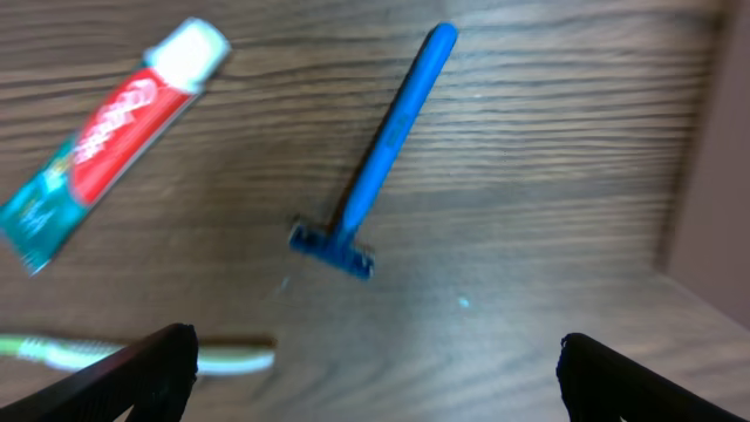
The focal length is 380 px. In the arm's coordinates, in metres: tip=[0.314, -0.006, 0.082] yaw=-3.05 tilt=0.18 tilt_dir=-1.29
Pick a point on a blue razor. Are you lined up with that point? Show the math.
Blue razor: at (332, 247)
Where the gripper would land: (381, 229)
Gap right in the image ≈ -0.021 m
Gap up in the image ≈ -0.004 m
Image right, in the arm's axes = (cos(yaw), sin(yaw)) = (cos(-3.05), sin(-3.05)) = (-0.996, -0.091)
Image up, in the arm's axes = (-sin(yaw), cos(yaw)) = (0.091, -0.996)
Move = gap right × image right + gap up × image up = -0.021 × (-0.996, -0.091) + (-0.004) × (0.091, -0.996) = (0.021, 0.006) m
Target = tip + move = (0.314, -0.006) + (0.021, 0.006) = (0.335, 0.000) m
Length of the move = √(0.021² + 0.006²) = 0.022 m
Lined up (within 0.02 m)? 0.022 ≥ 0.02, so no
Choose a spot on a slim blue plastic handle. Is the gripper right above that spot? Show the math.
Slim blue plastic handle: at (430, 60)
Where the gripper would land: (381, 229)
Gap right in the image ≈ 0.019 m
Gap up in the image ≈ 0.076 m
Image right, in the arm's axes = (cos(yaw), sin(yaw)) = (cos(-3.05), sin(-3.05)) = (-0.996, -0.091)
Image up, in the arm's axes = (-sin(yaw), cos(yaw)) = (0.091, -0.996)
Move = gap right × image right + gap up × image up = 0.019 × (-0.996, -0.091) + 0.076 × (0.091, -0.996) = (-0.012, -0.077) m
Target = tip + move = (0.314, -0.006) + (-0.012, -0.077) = (0.302, -0.083) m
Length of the move = √((-0.012)² + (-0.077)²) = 0.078 m
Lined up (within 0.02 m)? 0.078 ≥ 0.02, so no
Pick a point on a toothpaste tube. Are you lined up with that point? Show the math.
Toothpaste tube: at (42, 212)
Where the gripper would land: (381, 229)
Gap right in the image ≈ -0.153 m
Gap up in the image ≈ 0.009 m
Image right, in the arm's axes = (cos(yaw), sin(yaw)) = (cos(-3.05), sin(-3.05)) = (-0.996, -0.091)
Image up, in the arm's axes = (-sin(yaw), cos(yaw)) = (0.091, -0.996)
Move = gap right × image right + gap up × image up = -0.153 × (-0.996, -0.091) + 0.009 × (0.091, -0.996) = (0.153, 0.005) m
Target = tip + move = (0.314, -0.006) + (0.153, 0.005) = (0.467, -0.001) m
Length of the move = √(0.153² + 0.005²) = 0.153 m
Lined up (within 0.02 m)? 0.153 ≥ 0.02, so no
